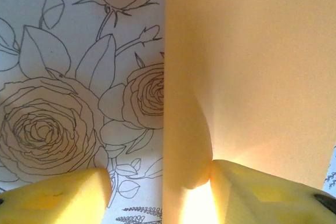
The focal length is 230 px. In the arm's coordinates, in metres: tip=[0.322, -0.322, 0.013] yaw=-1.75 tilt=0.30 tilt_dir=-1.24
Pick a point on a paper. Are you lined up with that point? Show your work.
Paper: pixel (249, 55)
Spot straight below the gripper: (156, 170)
Gap right in the picture ≈ 0.037 m
Gap up in the picture ≈ 0.047 m
Picture right, in the arm's axes = (cos(yaw), sin(yaw)) = (cos(-1.75), sin(-1.75)) = (-0.178, -0.984)
Picture up, in the arm's axes = (-sin(yaw), cos(yaw)) = (0.984, -0.178)
Move = gap right × picture right + gap up × picture up = 0.037 × (-0.178, -0.984) + 0.047 × (0.984, -0.178) = (0.040, -0.045) m
Goal = tip + move = (0.322, -0.322) + (0.040, -0.045) = (0.362, -0.367) m
Length of the move = √(0.040² + (-0.045)²) = 0.060 m
Lined up (within 0.02 m)? 0.060 ≥ 0.02, so no
